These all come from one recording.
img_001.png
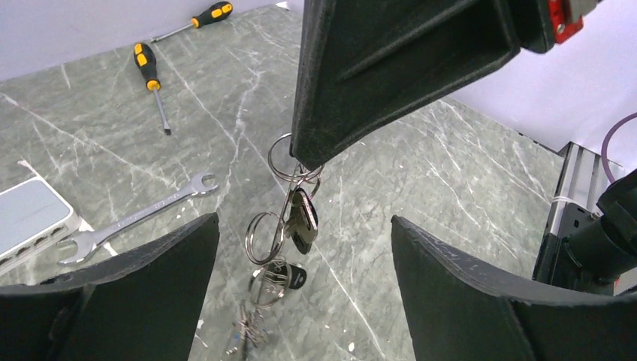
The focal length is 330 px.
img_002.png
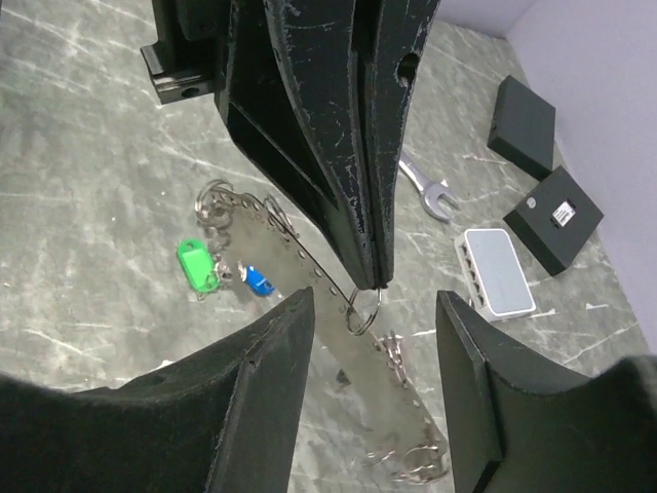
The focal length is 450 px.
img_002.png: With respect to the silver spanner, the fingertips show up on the left side of the frame.
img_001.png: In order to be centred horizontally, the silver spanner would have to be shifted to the right.
